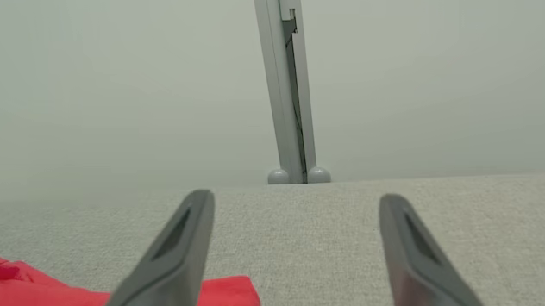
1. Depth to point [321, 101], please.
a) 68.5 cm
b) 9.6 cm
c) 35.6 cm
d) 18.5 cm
a) 68.5 cm
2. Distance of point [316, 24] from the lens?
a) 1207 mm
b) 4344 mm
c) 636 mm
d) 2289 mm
c) 636 mm
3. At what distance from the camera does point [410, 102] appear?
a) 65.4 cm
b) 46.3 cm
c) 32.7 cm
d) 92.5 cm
a) 65.4 cm
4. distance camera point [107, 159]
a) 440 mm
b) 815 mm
b) 815 mm
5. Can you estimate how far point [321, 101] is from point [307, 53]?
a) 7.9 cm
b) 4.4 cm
a) 7.9 cm
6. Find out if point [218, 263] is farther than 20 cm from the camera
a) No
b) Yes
b) Yes
